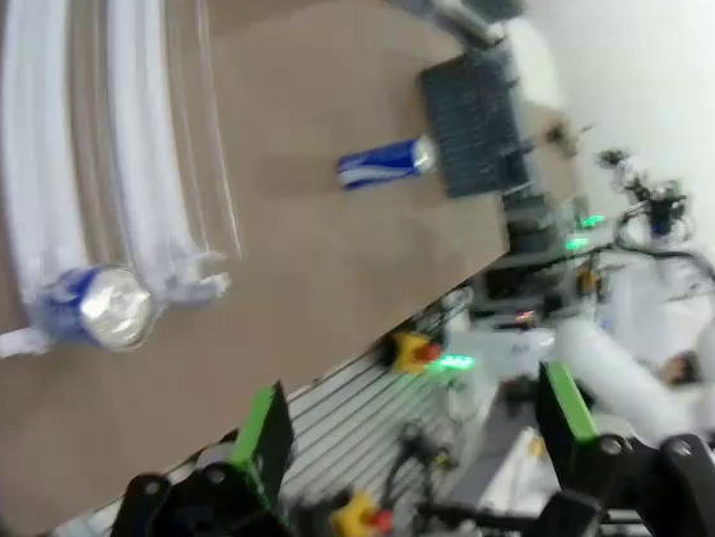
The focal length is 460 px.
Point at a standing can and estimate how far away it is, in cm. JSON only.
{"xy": [386, 161], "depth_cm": 60.3}
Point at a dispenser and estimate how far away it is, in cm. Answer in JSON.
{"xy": [47, 115], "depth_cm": 29.9}
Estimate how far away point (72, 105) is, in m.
0.321
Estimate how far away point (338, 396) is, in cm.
78.2
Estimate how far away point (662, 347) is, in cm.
250.5
